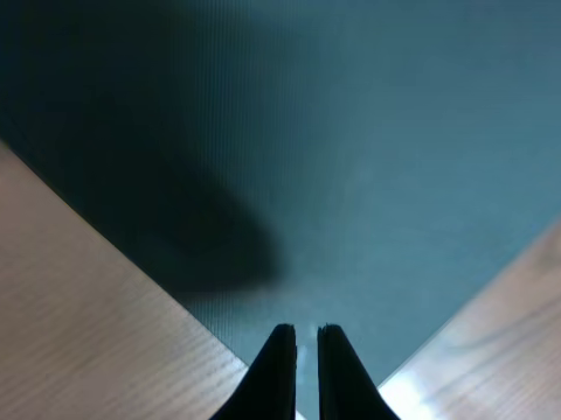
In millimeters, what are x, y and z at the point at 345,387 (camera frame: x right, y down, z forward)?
(11, 29, 62)

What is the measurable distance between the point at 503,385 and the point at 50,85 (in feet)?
0.981

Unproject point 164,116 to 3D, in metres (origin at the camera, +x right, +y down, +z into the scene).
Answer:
(-0.031, -0.025, 0.105)

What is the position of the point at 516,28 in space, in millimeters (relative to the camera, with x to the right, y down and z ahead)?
(78, -60, 119)

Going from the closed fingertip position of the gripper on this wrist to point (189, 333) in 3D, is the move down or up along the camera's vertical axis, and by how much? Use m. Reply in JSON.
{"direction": "down", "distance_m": 0.029}

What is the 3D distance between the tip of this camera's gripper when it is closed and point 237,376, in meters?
0.129

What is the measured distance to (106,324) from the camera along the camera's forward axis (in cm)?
18.9

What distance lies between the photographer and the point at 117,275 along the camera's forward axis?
0.610 ft

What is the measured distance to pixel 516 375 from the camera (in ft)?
0.813

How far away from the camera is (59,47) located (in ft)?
0.329

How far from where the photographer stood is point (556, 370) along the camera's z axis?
0.837 ft

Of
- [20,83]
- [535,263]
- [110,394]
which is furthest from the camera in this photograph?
[535,263]

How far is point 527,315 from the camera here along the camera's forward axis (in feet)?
0.792

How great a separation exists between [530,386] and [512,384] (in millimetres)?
16

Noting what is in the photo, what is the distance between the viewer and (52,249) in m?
0.179

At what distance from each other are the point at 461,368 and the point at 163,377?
0.599 ft

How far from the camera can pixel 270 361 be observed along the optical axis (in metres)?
0.072

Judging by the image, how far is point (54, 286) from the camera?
0.595 ft

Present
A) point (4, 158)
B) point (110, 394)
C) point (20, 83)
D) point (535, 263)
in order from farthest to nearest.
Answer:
point (535, 263) > point (110, 394) > point (4, 158) > point (20, 83)

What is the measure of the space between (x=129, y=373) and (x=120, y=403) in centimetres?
1.6

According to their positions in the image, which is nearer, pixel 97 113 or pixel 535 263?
pixel 97 113

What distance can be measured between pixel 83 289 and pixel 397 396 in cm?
18.9

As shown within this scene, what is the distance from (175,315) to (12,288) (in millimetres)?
72

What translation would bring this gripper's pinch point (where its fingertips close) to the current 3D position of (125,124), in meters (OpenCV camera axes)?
(-0.047, -0.057, 0.009)

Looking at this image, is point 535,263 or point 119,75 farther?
point 535,263

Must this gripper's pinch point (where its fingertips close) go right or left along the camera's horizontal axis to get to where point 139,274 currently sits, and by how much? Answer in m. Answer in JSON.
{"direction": "left", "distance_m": 0.074}

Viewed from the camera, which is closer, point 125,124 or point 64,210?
point 125,124
